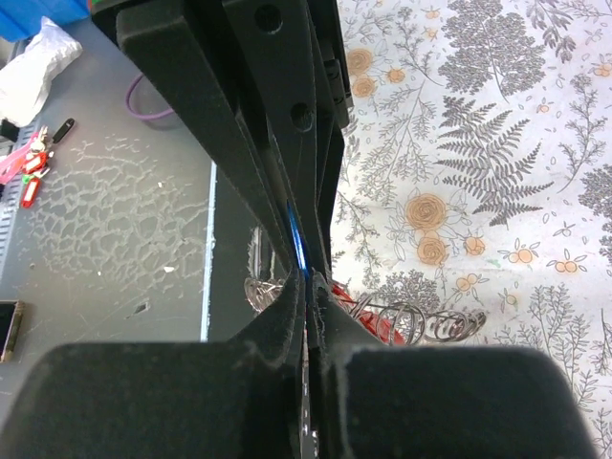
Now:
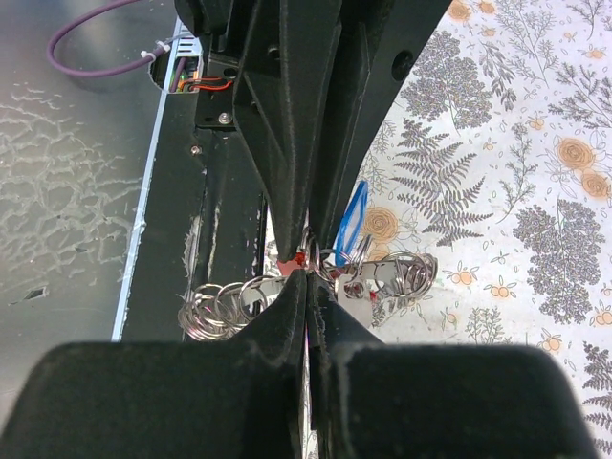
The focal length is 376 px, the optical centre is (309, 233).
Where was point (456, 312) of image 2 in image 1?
[516, 292]
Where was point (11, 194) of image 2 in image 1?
[115, 229]
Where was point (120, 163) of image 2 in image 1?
[189, 189]
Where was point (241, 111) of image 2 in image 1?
moved
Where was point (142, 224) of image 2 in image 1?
[213, 240]
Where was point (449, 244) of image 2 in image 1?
[504, 222]
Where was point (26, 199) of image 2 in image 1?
[125, 231]
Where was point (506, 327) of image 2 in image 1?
[576, 304]
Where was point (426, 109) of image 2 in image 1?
[468, 81]
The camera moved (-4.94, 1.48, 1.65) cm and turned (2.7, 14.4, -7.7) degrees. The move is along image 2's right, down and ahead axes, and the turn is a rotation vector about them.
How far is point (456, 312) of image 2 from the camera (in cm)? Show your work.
Match in image 1: (516, 292)
Lens distortion: small
Corrected for the turn = (516, 292) rotated by (-2.7, -14.4, 7.7) degrees = (398, 323)
Disparity in x = 398 − 456 = -58 px
Pixels from centre = 398 − 309 = 89 px
Depth = (focal length × move right − pixels from centre × move ahead) / disparity = (376 × (-4.94) − 89 × 1.65) / (-58) = (-1857.44 − 146.85) / (-58) = -2004.29 / (-58) = 34.6 cm
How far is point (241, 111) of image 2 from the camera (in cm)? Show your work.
Match in image 1: it moved, so can't triangulate
Depth by eye ≈ 17.3 cm
